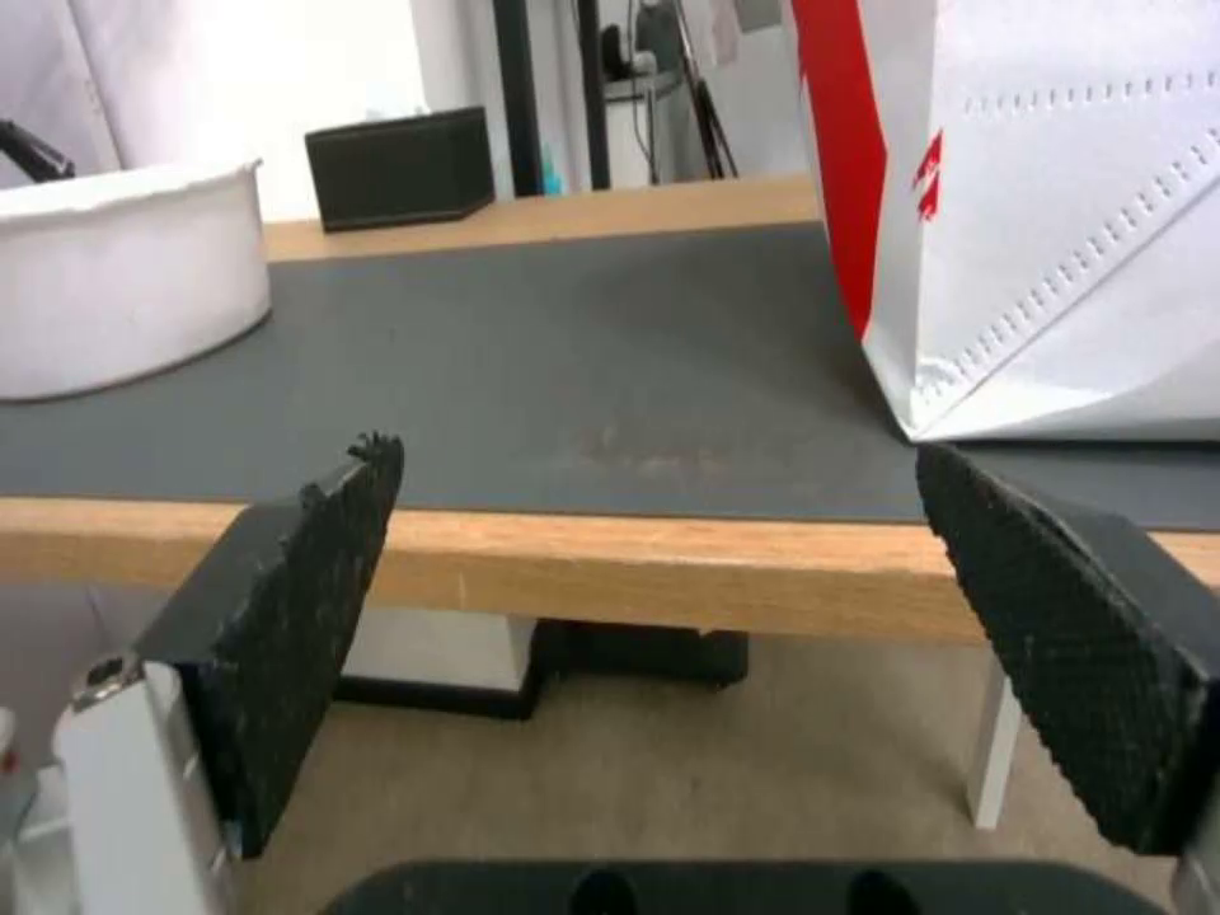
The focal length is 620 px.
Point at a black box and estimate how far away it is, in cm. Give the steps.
Position in the image: (408, 169)
Edge pixels: (314, 185), (490, 159)
Size in the image = sqrt((490 - 314)**2 + (185 - 159)**2) = 178 px
Real size ~ 22.7 cm
Depth = focal length * real size / size in the image = 620 * 22.7 / 178 = 79.1 cm
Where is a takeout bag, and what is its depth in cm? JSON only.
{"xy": [1018, 154], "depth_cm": 22.0}
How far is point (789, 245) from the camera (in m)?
0.508
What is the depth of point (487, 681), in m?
1.268
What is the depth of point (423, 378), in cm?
38.6
